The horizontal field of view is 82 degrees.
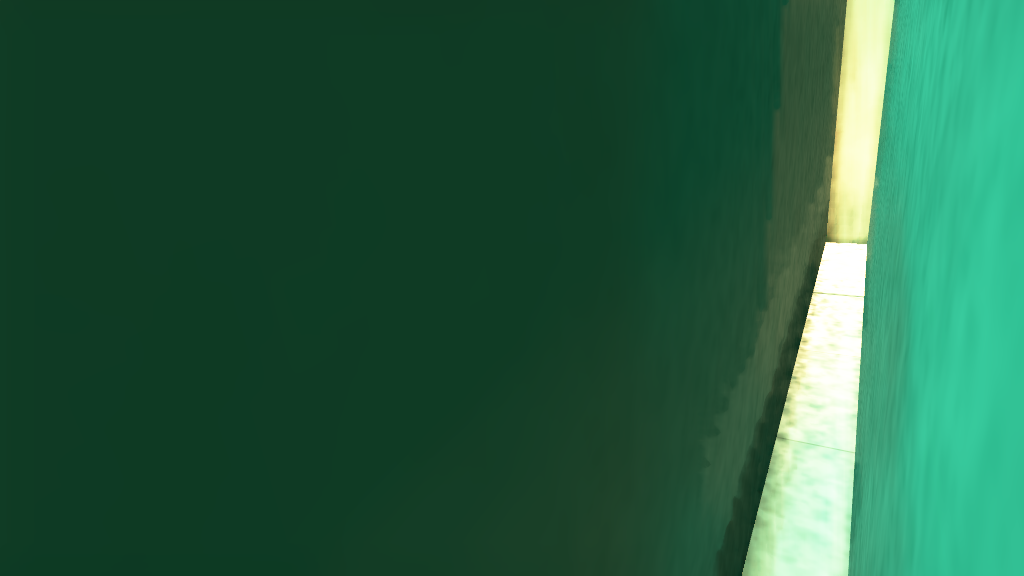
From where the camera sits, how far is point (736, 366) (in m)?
0.96

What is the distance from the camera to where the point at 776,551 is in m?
1.34

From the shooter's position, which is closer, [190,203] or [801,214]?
[190,203]

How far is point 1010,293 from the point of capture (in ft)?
0.69

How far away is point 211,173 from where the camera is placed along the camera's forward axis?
15.7 centimetres

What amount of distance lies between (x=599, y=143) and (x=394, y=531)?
26.3cm

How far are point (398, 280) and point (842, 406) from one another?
1971 millimetres

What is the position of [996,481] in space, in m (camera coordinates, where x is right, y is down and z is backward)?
(0.168, 0.067, -0.204)

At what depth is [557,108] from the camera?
12.89 inches

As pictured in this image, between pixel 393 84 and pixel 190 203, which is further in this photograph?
pixel 393 84

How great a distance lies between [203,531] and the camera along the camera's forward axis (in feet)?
0.54

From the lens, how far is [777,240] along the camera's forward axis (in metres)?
1.29

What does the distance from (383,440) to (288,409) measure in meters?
0.05

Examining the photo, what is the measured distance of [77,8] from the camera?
0.13 m

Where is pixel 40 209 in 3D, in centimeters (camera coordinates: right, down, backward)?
(-10.0, -1.7, -12.5)

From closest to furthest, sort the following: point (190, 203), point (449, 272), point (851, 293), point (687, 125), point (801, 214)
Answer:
1. point (190, 203)
2. point (449, 272)
3. point (687, 125)
4. point (801, 214)
5. point (851, 293)

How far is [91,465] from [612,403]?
0.36 metres

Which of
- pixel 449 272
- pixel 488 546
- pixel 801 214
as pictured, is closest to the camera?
pixel 449 272

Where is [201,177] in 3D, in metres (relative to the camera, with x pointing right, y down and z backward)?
(-0.082, -0.029, -0.155)

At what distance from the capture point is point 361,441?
217mm

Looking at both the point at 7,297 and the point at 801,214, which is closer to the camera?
the point at 7,297

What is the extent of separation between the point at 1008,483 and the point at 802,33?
141.1cm

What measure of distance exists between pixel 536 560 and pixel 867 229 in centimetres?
345.2
